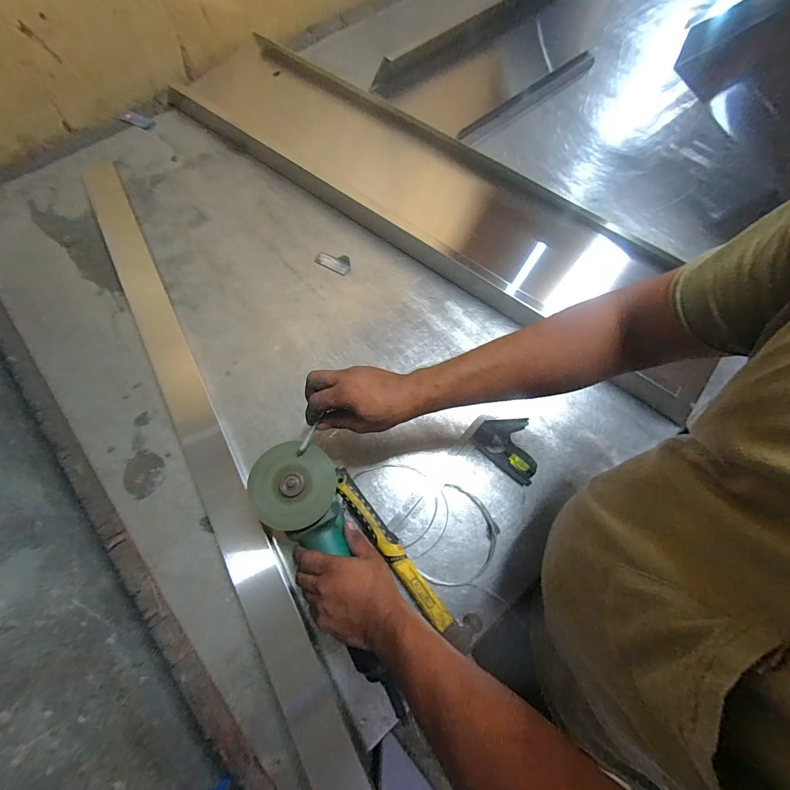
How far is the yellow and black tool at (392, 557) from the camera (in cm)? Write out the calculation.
Edge pixels: (336, 474), (448, 630)
Physical size parallel to the image plane ≈ 25.7 cm
Size in pixels = √((448 - 336)² + (630 - 474)²) = 192 px
Focal length ≈ 370 px
Depth = focal length × physical size / size in pixels = 370 × 25.7 / 192 = 49.5 cm
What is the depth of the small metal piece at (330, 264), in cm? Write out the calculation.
Edge pixels: (316, 256), (350, 270)
Physical size parallel to the image plane ≈ 6.8 cm
Size in pixels = √((350 - 316)² + (270 - 256)²) = 37 px
Depth = focal length × physical size / size in pixels = 370 × 6.8 / 37 = 68.0 cm
